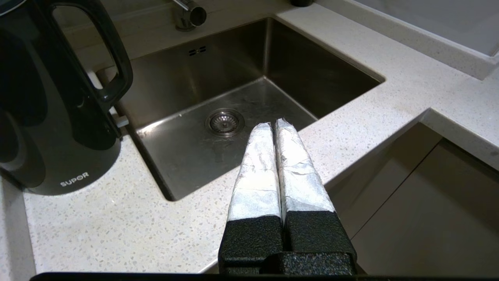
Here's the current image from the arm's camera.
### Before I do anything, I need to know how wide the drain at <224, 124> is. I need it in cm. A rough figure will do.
11 centimetres

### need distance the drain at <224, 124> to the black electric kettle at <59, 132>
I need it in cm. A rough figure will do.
47 centimetres

